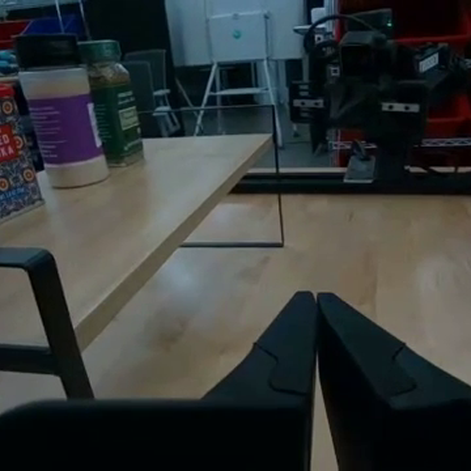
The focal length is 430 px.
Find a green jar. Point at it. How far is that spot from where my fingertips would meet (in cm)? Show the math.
Where the fingertips would meet: at (319, 313), depth ≈ 11.0 cm
Green jar: at (113, 98), depth ≈ 37.6 cm
Forward = object depth − fingertip depth = 37.6 − 11.0 = 26.6 cm
Right of the fingertips ≈ -15.9 cm
Down from the fingertips ≈ -14.5 cm
Straight-line distance = √(forward² + right² + down²) = √(26.6² + (-15.9)² + (-14.5)²) = 34.2 cm
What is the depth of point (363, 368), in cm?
6.8
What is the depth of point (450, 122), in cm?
199.2
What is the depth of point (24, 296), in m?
0.182
